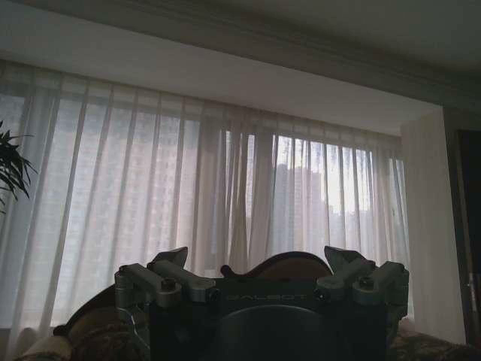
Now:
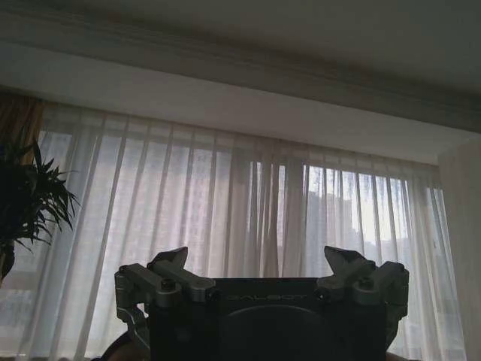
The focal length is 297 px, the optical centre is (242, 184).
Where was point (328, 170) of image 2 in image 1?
[296, 140]
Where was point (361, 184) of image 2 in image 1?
[328, 154]
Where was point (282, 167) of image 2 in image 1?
[251, 136]
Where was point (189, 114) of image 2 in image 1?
[153, 79]
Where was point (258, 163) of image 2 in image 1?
[228, 132]
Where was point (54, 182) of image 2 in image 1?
[5, 147]
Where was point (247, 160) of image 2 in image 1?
[216, 129]
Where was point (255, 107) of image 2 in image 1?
[223, 73]
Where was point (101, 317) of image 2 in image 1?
[66, 290]
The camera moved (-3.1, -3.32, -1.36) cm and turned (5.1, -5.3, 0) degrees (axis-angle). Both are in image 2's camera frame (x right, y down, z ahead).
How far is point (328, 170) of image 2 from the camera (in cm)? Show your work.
Same point in image 1: (296, 140)
Lens distortion: small
With the camera's turn undone = (296, 140) rotated by (-5.1, 5.3, 0) degrees = (324, 166)
Shift in x = 324 − 328 = -4 px, too small to triangulate
Estimated depth ≈ 288.2 cm
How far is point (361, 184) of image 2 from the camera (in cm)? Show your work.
Same point in image 1: (328, 154)
Lens distortion: small
With the camera's turn undone = (328, 154) rotated by (-5.1, 5.3, 0) degrees = (358, 180)
Shift in y = 180 − 184 = -4 px, too small to triangulate
Estimated depth ≈ 290.9 cm
